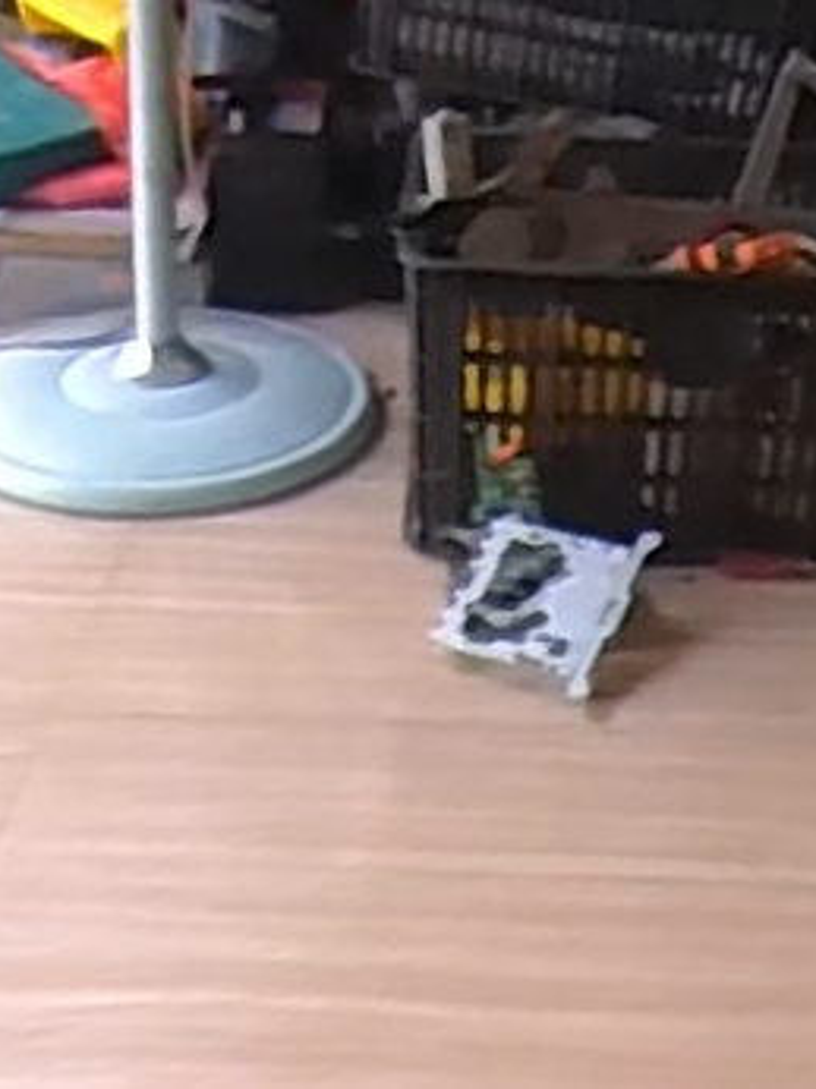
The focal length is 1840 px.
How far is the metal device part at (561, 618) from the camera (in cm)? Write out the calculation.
Opposite edges: (648, 532), (577, 700)
True size ≈ 15.2 cm
Apparent size = √((648 − 577)² + (700 − 532)²) = 182 px
Depth = focal length × true size / apparent size = 1840 × 15.2 / 182 = 153.7 cm
